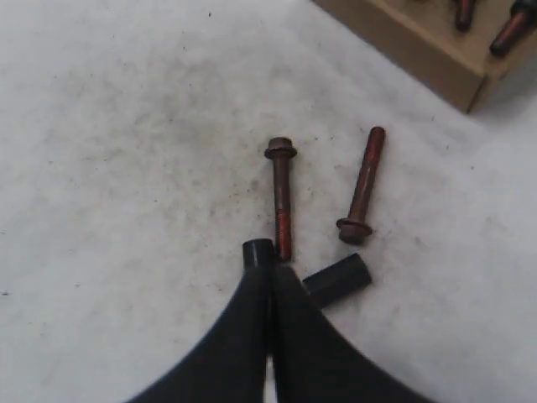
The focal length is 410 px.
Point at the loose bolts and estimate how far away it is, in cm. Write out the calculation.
Position in the image: (281, 197)
Edge pixels: (280, 137), (280, 260)
Size in the image = 260 − 137 = 123 px
Physical size ≈ 7.4 cm
Distance from the camera = focal length × physical size ÷ size in the image = 410 × 7.4 ÷ 123 = 24.7 cm
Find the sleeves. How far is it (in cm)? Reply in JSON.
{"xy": [337, 280], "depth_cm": 21.4}
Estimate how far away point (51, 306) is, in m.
0.242
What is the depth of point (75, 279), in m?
0.247
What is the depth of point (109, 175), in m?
0.270
